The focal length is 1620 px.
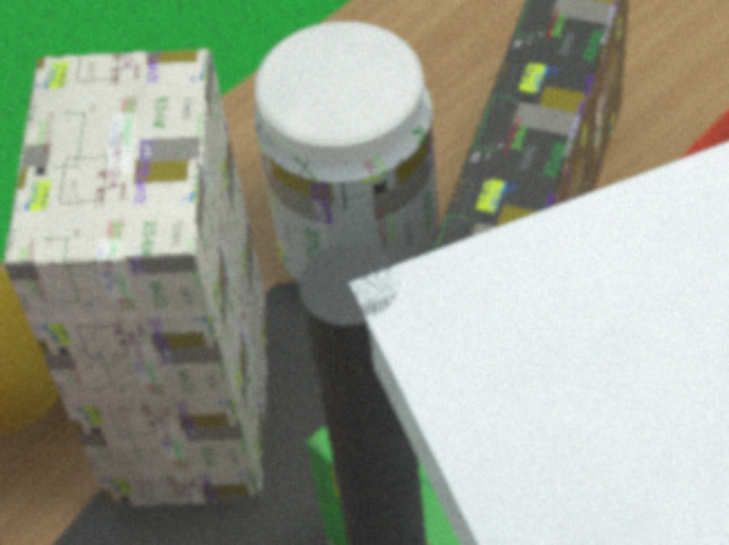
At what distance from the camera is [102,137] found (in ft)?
1.80

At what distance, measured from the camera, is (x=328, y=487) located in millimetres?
585

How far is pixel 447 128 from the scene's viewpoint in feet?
2.48

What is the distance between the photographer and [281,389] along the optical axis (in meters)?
0.68

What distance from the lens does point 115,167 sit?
540 mm

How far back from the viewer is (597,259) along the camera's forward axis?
0.30 metres

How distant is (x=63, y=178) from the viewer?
539mm

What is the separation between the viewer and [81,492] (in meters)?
0.66

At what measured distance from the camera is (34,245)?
52.3 cm
